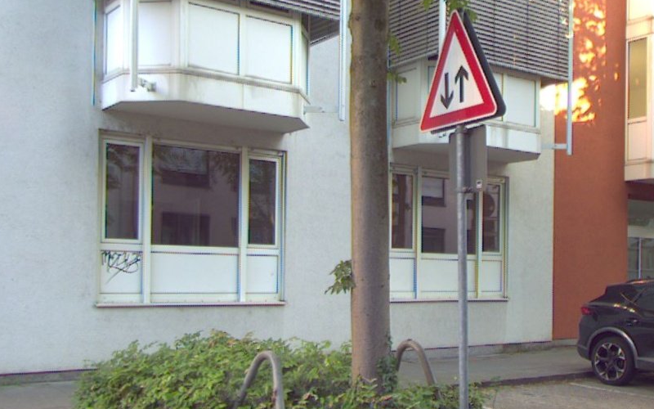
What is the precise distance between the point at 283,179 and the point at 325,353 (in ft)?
19.5

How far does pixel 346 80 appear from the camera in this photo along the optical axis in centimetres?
533

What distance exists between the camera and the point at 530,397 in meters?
9.62

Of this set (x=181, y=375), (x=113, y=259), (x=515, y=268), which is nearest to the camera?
(x=181, y=375)

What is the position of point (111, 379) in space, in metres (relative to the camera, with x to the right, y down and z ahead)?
(-1.78, 1.40, 6.65)

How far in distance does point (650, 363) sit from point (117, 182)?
365 inches

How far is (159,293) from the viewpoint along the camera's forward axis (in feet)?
35.1

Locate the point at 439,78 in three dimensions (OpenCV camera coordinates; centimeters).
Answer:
(75, -80, 540)

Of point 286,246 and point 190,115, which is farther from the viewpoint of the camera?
point 286,246

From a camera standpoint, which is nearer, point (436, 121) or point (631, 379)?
point (436, 121)

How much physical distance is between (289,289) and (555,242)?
638 cm

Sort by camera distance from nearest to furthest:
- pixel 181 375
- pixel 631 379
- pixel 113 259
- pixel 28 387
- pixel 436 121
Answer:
pixel 436 121 < pixel 181 375 < pixel 28 387 < pixel 113 259 < pixel 631 379

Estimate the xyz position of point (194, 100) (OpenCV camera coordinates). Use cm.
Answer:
(-161, -120, 993)

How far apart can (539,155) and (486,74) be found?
10272 millimetres

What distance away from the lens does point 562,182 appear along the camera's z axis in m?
15.9

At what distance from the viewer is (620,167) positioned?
1687 centimetres

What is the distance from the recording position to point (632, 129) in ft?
54.9

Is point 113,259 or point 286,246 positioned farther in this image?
point 286,246

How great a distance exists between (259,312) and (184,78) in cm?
347

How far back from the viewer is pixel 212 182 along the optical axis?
47.7 feet

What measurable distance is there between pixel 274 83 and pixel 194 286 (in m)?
2.85

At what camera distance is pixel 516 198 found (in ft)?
48.0

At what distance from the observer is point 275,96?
1035cm
